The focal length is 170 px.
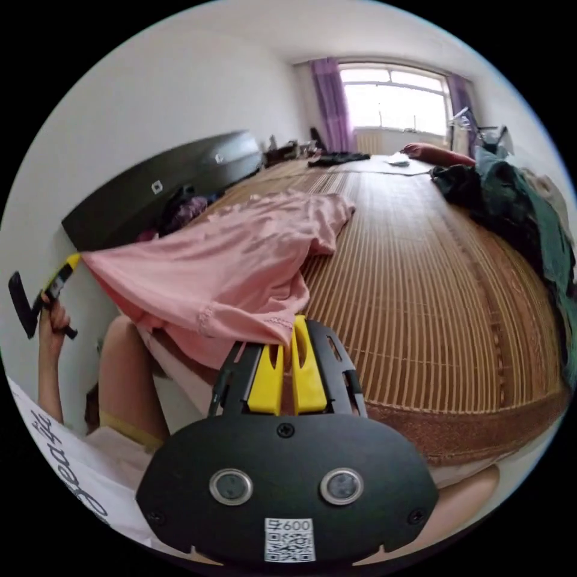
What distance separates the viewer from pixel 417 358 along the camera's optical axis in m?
0.253

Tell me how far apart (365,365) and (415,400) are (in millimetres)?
114

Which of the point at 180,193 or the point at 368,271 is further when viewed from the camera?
the point at 180,193

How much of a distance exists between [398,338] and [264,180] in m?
1.749

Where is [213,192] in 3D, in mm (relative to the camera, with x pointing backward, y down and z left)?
(-1949, -1410, 1026)

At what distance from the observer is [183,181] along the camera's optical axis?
1.552 metres

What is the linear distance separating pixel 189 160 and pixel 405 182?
2352 millimetres

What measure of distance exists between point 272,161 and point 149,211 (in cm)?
253.7

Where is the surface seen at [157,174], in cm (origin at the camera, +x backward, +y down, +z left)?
(-126.0, -135.5, 146.8)

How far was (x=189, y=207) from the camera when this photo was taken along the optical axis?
1239 mm

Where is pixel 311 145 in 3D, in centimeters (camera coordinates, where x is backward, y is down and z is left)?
(-287.4, -331.1, -50.1)

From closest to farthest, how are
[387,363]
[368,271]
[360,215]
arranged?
[387,363] → [368,271] → [360,215]

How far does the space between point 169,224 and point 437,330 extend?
185.1 centimetres

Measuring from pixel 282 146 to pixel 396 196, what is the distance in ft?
10.399

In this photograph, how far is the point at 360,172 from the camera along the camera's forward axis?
3.541ft

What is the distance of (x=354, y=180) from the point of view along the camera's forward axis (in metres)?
0.943

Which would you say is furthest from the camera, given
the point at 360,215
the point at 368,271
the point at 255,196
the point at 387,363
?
the point at 255,196

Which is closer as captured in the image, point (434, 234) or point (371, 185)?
point (434, 234)

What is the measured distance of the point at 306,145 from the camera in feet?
8.988

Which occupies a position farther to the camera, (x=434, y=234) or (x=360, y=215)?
(x=360, y=215)

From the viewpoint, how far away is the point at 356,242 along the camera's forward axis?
508mm

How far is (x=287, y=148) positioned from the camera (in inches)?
100.10

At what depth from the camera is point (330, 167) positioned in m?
1.329
